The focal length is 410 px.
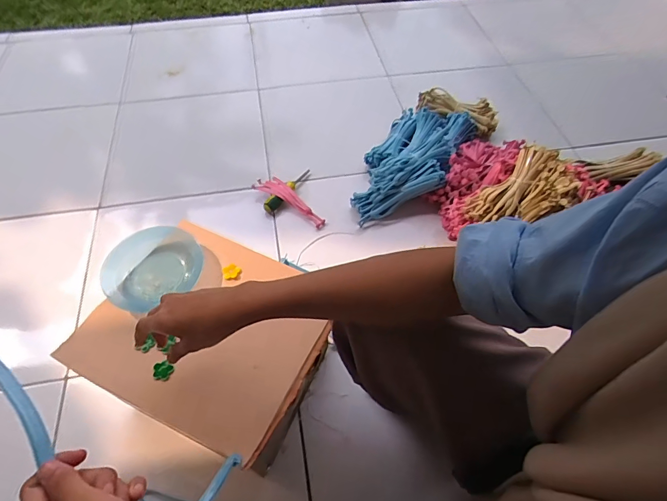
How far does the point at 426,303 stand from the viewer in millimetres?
368

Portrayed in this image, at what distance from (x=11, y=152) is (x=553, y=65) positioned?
1588 millimetres

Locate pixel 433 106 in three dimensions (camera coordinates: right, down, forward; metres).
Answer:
(0.257, -0.371, 1.053)

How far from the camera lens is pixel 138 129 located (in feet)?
5.549

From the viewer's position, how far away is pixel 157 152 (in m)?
1.803

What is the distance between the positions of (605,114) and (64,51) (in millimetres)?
1821

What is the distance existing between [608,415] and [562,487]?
2.11 inches

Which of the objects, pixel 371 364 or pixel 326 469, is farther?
pixel 326 469

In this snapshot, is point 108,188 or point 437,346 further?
point 108,188

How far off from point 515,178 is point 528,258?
529 mm

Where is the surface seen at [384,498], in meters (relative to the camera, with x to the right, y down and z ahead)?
(0.080, 0.385, 0.634)

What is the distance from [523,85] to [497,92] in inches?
3.19

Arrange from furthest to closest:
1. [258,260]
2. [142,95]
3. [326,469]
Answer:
[142,95], [326,469], [258,260]

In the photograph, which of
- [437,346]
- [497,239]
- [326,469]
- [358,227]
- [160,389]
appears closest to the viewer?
[497,239]

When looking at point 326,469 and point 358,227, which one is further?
point 358,227

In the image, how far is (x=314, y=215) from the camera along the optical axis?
0.898 metres

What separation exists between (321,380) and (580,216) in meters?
0.531

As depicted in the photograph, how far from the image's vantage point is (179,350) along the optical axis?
409 mm

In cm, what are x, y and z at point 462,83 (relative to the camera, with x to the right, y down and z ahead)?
(38.6, -49.7, 121.5)

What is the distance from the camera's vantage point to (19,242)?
84.9cm

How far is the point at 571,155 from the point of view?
1.018m

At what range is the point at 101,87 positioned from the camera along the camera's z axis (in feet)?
4.697

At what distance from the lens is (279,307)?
37.5cm
